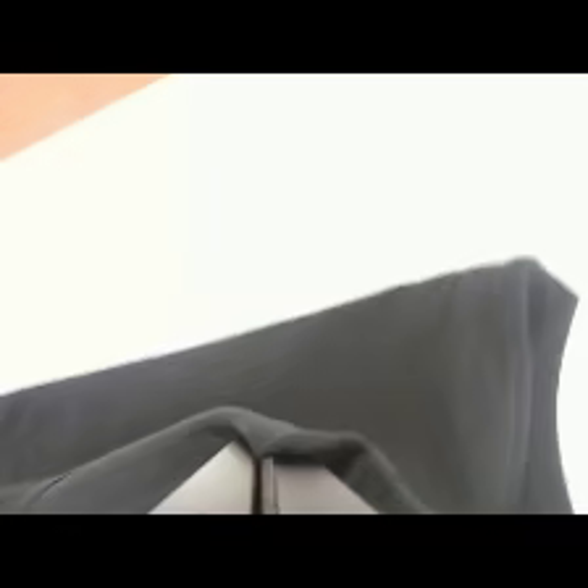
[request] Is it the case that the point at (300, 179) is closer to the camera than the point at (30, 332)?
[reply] yes
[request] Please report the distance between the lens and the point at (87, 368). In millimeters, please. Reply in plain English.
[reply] Depth: 390 mm.
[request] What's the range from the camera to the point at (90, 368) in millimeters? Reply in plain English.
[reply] The camera is 389 mm from the point at (90, 368).
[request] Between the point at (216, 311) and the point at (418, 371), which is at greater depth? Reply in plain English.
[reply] The point at (216, 311) is the more distant one.
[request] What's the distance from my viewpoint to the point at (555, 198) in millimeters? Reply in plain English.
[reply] 261 mm.
